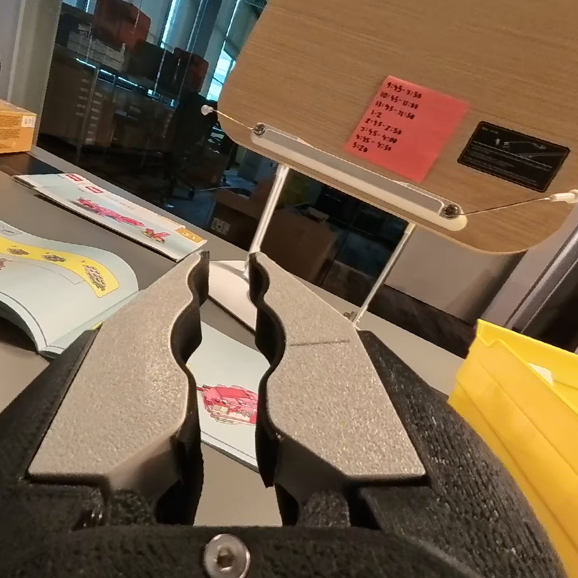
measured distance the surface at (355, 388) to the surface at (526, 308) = 4416 mm
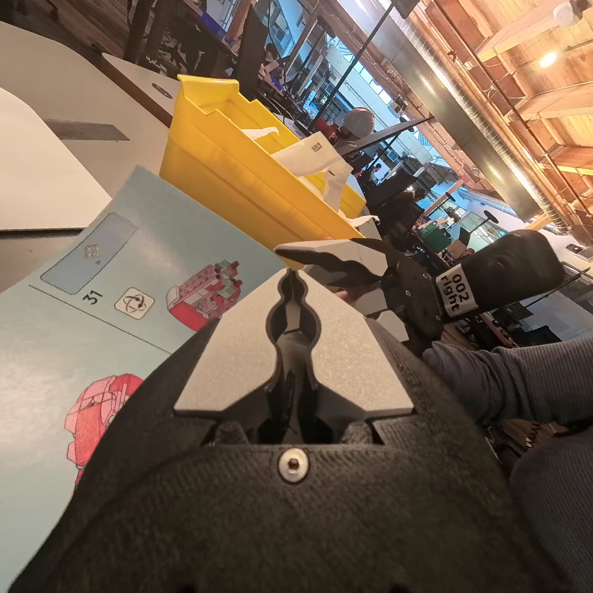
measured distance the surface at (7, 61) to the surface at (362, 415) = 421 mm
